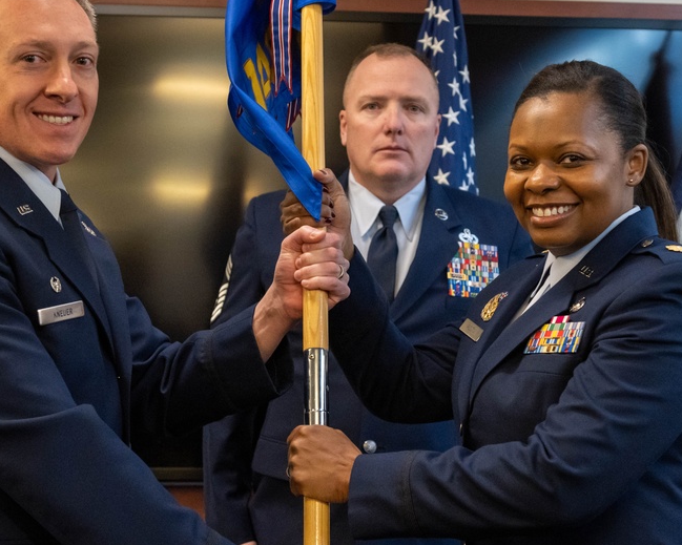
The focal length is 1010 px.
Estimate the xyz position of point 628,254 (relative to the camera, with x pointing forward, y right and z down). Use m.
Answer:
(1.56, 0.44, -0.03)

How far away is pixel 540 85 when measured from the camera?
5.44ft

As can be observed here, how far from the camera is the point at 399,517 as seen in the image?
1489mm

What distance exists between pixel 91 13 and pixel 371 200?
3.14ft

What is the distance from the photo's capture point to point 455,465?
148 cm

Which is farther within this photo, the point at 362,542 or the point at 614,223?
the point at 362,542

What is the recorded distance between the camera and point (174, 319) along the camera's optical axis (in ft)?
9.99

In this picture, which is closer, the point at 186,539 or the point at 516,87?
the point at 186,539

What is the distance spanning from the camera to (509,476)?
1.42m

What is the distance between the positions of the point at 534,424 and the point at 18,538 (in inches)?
29.9

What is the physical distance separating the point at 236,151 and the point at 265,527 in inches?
49.3

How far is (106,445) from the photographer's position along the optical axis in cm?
137

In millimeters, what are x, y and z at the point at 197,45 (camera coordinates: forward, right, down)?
(3065, -440, -694)

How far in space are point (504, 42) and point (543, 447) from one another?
2.03m

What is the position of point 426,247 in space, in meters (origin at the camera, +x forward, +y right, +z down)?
(2.35, 0.20, -0.06)

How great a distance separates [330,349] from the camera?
6.62ft

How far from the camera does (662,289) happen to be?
1.44 m

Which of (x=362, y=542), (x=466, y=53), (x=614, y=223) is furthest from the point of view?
(x=466, y=53)

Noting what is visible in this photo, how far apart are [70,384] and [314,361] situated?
42cm

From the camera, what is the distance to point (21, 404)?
1.32 m

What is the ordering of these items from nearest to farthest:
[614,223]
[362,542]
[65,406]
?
1. [65,406]
2. [614,223]
3. [362,542]

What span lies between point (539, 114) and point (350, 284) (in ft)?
1.57

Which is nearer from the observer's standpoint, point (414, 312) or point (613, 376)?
point (613, 376)
